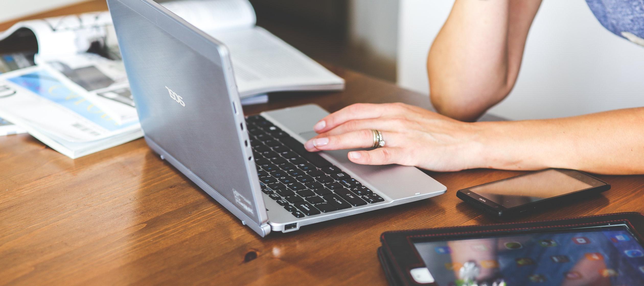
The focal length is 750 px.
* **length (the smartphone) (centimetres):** 14.2
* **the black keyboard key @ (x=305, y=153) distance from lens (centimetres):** 77.9
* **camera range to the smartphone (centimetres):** 70.6
